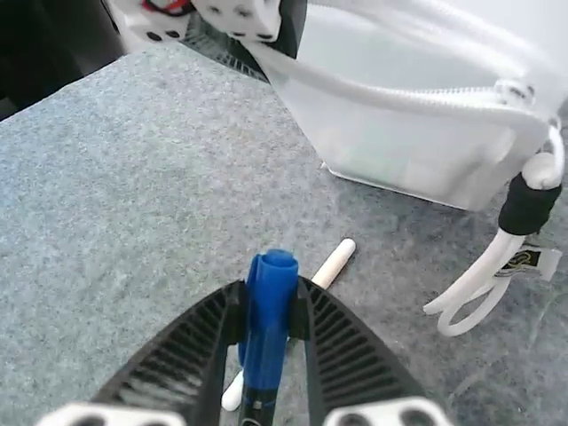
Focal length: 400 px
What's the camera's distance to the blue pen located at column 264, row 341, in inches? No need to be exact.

approx. 5 inches

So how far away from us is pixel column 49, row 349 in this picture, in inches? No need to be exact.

approx. 11 inches

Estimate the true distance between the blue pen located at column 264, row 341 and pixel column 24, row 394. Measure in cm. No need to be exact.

approx. 24 centimeters

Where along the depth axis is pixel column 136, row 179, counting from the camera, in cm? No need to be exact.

approx. 40 centimeters

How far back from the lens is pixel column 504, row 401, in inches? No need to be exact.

approx. 9 inches

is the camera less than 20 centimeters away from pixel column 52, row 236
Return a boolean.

false

